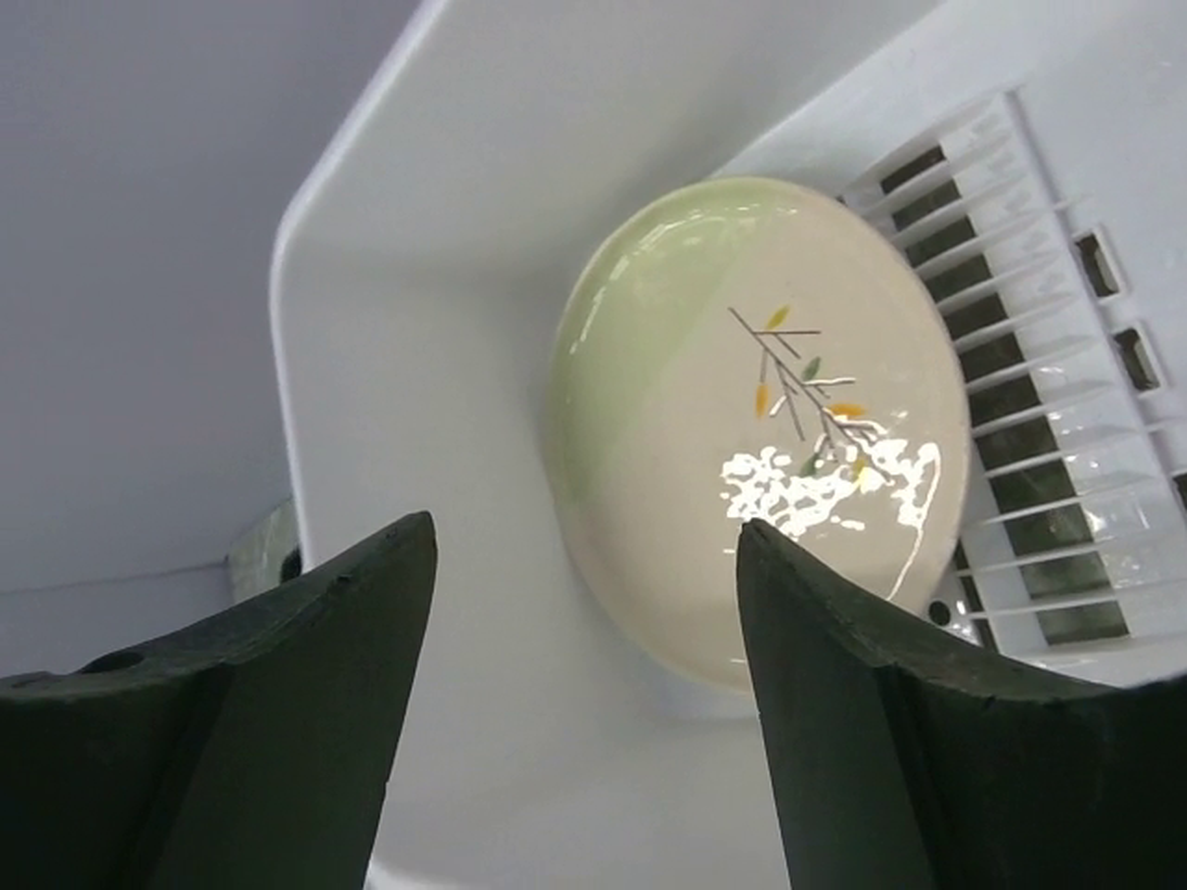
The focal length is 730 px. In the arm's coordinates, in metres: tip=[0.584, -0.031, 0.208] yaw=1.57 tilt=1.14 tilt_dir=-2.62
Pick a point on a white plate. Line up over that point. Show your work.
White plate: pixel (755, 362)
Where the gripper would land: (918, 505)
Gap right in the picture ≈ -0.058 m
Gap up in the picture ≈ 0.055 m
Picture right, in the arm's axes = (cos(yaw), sin(yaw)) = (cos(1.57), sin(1.57)) = (0.001, 1.000)
Picture up, in the arm's axes = (-sin(yaw), cos(yaw)) = (-1.000, 0.001)
Move = gap right × picture right + gap up × picture up = -0.058 × (0.001, 1.000) + 0.055 × (-1.000, 0.001) = (-0.055, -0.058) m
Target = tip + move = (0.584, -0.031) + (-0.055, -0.058) = (0.529, -0.089) m
Length of the move = √((-0.055)² + (-0.058)²) = 0.080 m
Lined up before moving (within 0.02 m)? 0.080 ≥ 0.02, so no
